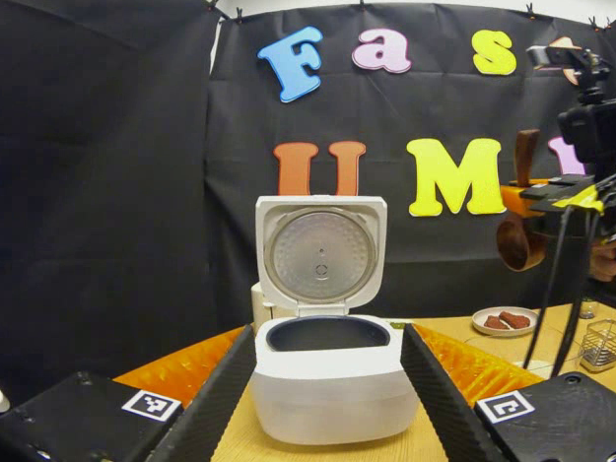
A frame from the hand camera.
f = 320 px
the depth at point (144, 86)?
~77.6 cm

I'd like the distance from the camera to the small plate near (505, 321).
~70.7 cm

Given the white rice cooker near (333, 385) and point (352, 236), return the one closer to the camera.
the white rice cooker near (333, 385)

